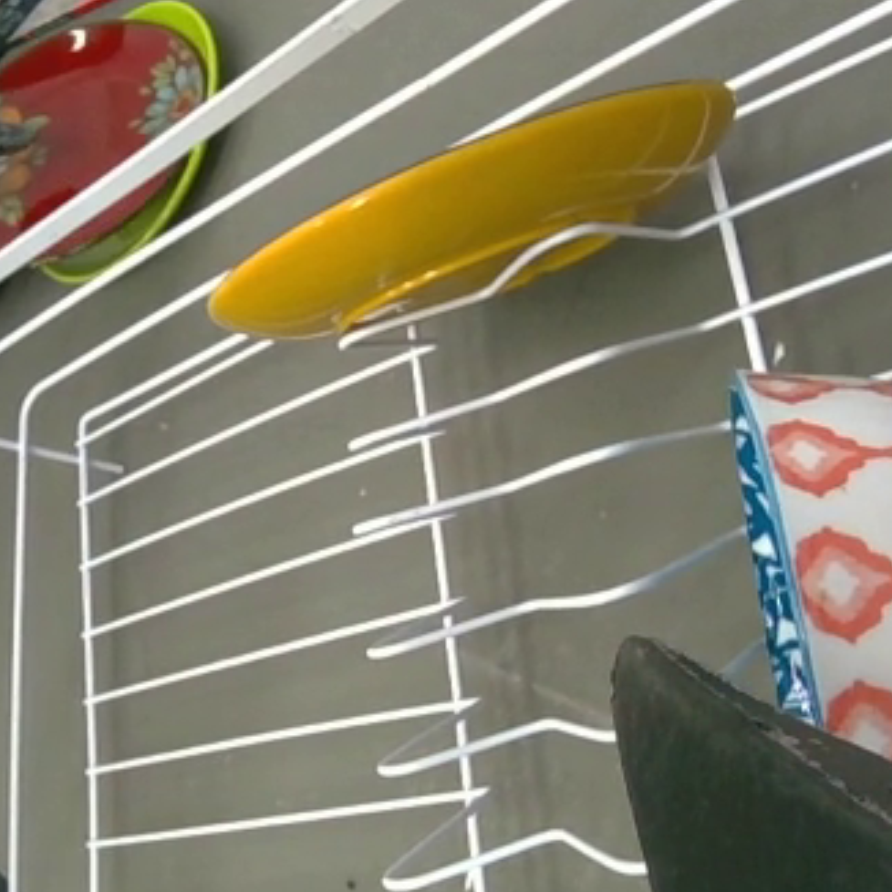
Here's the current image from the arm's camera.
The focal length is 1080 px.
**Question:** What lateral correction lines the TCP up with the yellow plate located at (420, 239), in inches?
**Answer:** 1.1 right

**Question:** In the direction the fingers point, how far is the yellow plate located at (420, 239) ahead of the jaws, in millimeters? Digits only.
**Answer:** 131

